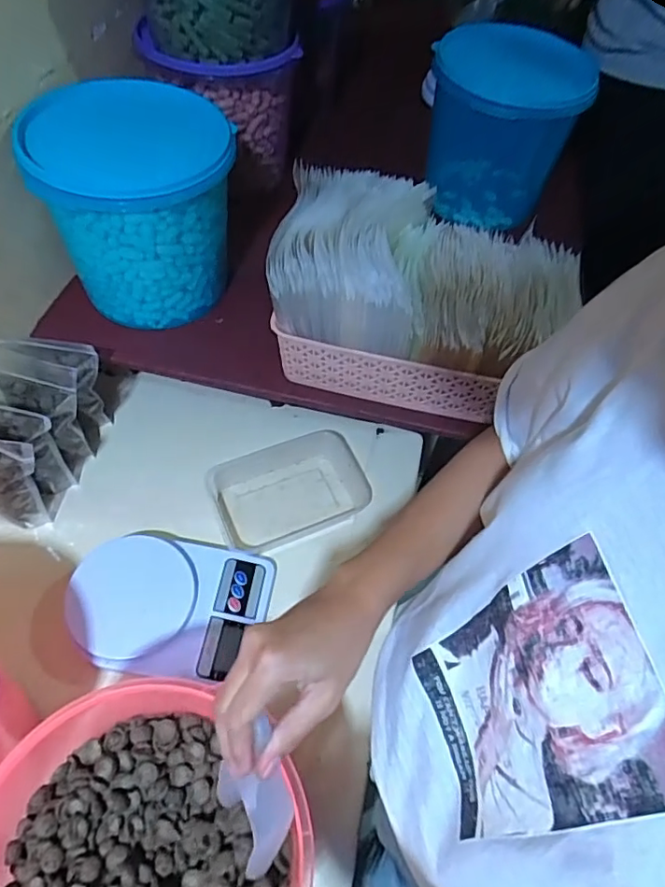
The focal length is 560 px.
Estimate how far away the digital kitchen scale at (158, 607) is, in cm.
58.2
